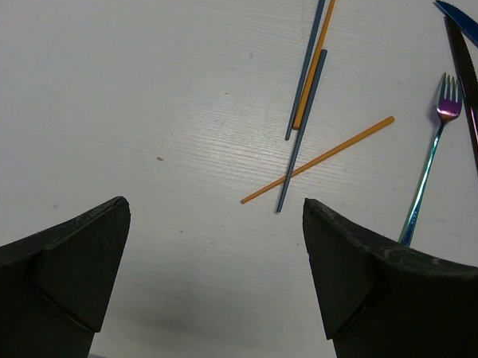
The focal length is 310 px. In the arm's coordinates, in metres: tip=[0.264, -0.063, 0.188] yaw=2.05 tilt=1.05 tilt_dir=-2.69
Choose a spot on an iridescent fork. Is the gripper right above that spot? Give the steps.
Iridescent fork: pixel (430, 160)
Going straight down, the gripper lands at: (214, 214)
Offset right in the image ≈ 0.231 m
Offset up in the image ≈ 0.058 m
Image right, in the arm's axes = (cos(yaw), sin(yaw)) = (cos(2.05), sin(2.05)) = (-0.461, 0.887)
Image up, in the arm's axes = (-sin(yaw), cos(yaw)) = (-0.887, -0.461)
Move = offset right × image right + offset up × image up = 0.231 × (-0.461, 0.887) + 0.058 × (-0.887, -0.461) = (-0.158, 0.178) m
New position = tip + move = (0.264, -0.063) + (-0.158, 0.178) = (0.106, 0.115) m
Distance to move = √((-0.158)² + 0.178²) = 0.238 m
Lined up (within 0.02 m)? 0.238 ≥ 0.02, so no
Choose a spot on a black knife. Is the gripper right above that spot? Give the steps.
Black knife: pixel (473, 120)
Going straight down, the gripper lands at: (214, 214)
Offset right in the image ≈ 0.281 m
Offset up in the image ≈ 0.102 m
Image right, in the arm's axes = (cos(yaw), sin(yaw)) = (cos(2.05), sin(2.05)) = (-0.461, 0.887)
Image up, in the arm's axes = (-sin(yaw), cos(yaw)) = (-0.887, -0.461)
Move = offset right × image right + offset up × image up = 0.281 × (-0.461, 0.887) + 0.102 × (-0.887, -0.461) = (-0.220, 0.202) m
New position = tip + move = (0.264, -0.063) + (-0.220, 0.202) = (0.044, 0.139) m
Distance to move = √((-0.220)² + 0.202²) = 0.299 m
Lined up (within 0.02 m)? 0.299 ≥ 0.02, so no
